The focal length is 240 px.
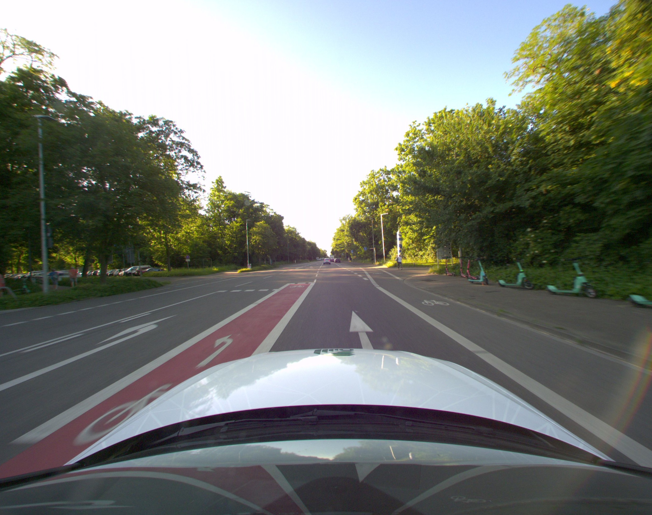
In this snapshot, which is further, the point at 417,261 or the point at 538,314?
the point at 417,261

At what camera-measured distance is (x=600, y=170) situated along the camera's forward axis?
244 inches

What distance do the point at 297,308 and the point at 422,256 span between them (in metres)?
31.3

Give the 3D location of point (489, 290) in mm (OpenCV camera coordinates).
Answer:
(5903, 1276, 9059)

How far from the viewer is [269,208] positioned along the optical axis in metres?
79.4

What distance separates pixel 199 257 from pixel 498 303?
56.2 metres

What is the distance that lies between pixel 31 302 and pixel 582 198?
21781mm

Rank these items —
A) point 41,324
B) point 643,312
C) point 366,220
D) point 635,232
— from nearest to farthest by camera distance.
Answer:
point 643,312 → point 41,324 → point 635,232 → point 366,220

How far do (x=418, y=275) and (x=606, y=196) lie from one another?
34.3ft

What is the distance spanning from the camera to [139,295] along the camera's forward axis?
1278cm

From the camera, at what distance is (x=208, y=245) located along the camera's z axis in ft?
200

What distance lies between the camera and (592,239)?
27.0 ft

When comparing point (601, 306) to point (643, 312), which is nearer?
point (643, 312)

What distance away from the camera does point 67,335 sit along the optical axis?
5.32 meters

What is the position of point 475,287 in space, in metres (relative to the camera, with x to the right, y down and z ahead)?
(5.94, 1.28, 9.98)

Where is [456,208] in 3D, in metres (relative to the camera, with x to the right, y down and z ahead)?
(7.03, -2.61, 13.63)

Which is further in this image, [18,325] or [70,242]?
[70,242]

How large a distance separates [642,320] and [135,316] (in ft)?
38.6

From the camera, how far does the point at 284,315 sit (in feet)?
21.5

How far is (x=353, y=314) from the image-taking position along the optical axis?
643 cm

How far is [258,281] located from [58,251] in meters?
23.9

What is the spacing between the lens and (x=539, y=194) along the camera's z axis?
11.2 metres

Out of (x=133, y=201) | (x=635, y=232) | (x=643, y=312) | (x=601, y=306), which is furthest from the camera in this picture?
(x=133, y=201)
